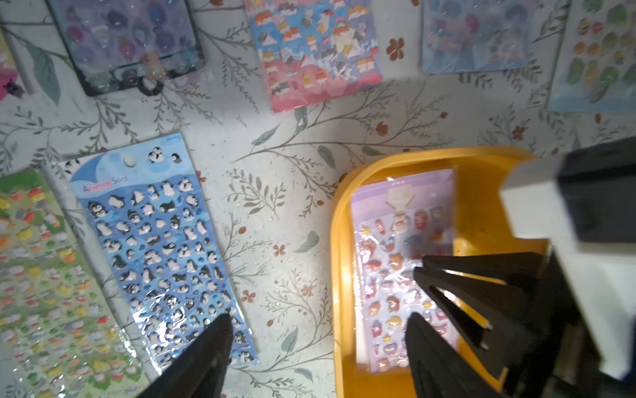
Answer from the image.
depth reading for the blue penguin sheet near [135, 185] (centimetres): 18.7
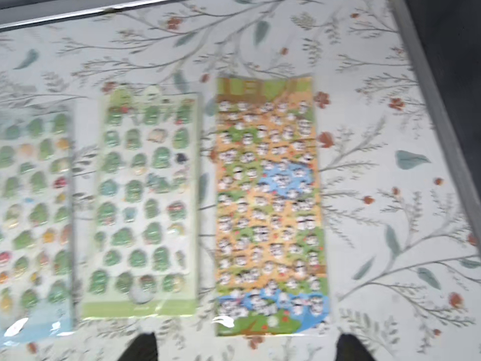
depth reading for the panda sticker sheet near [269, 239] (centimetres): 30.2
